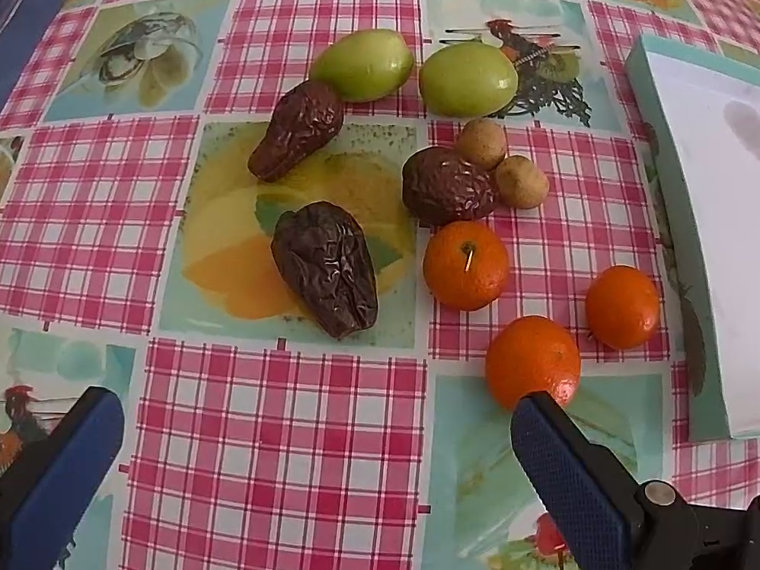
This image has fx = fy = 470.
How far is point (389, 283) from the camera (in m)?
0.196
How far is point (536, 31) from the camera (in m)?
0.246
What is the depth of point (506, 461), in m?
0.161
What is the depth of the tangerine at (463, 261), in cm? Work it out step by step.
True span ≈ 3.4 cm
Opposite edges: (441, 228), (490, 301)
Span in the image = √((490 - 441)² + (301 - 228)²) = 88 px
Depth = focal length · true span / span in the image = 470 · 3.4 / 88 = 18.2 cm
